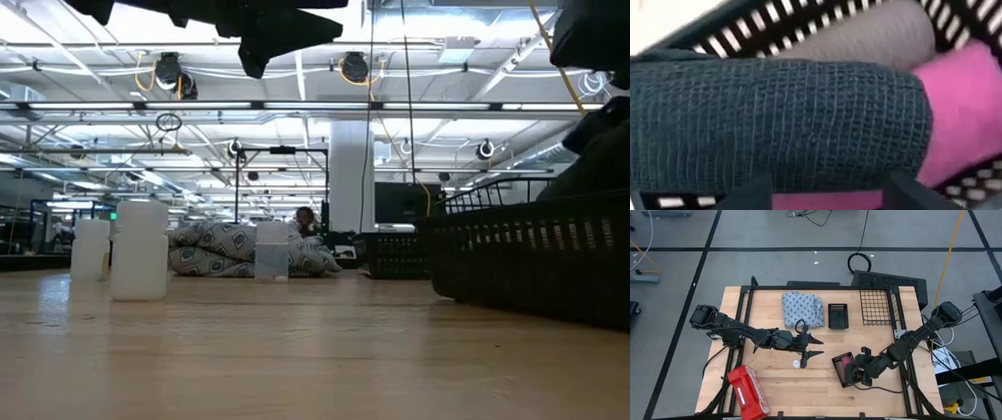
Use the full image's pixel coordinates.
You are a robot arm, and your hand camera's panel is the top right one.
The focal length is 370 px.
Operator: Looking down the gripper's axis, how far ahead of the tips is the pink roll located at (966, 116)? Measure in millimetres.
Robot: 21
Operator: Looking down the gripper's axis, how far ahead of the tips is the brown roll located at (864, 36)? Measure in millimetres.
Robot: 47
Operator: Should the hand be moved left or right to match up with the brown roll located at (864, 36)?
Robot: right
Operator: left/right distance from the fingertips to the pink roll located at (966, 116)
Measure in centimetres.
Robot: 4.9 to the right
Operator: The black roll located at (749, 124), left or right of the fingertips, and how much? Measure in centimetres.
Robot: 2.2 to the left
